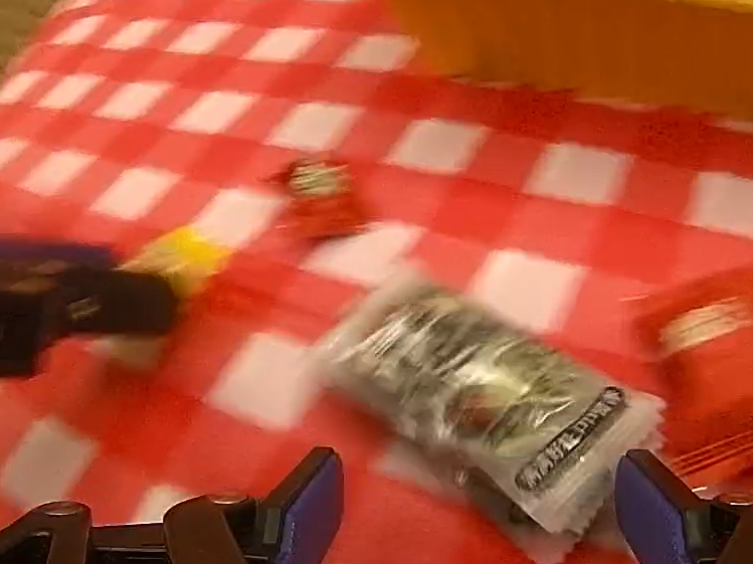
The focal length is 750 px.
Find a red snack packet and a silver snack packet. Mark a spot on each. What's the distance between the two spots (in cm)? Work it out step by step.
Red snack packet: pixel (326, 208), depth ~ 24.1 cm
Silver snack packet: pixel (488, 398), depth ~ 16.9 cm
Gap across the image ~ 7.2 cm
Depth gap = 24.1 - 16.9 = 7.2 cm
Distance = sqrt(gap across the image**2 + depth gap**2) = sqrt(7.2**2 + 7.2**2) = 10.2 cm
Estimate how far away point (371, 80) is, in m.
0.310
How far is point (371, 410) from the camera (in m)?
0.199
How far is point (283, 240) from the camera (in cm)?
24.8
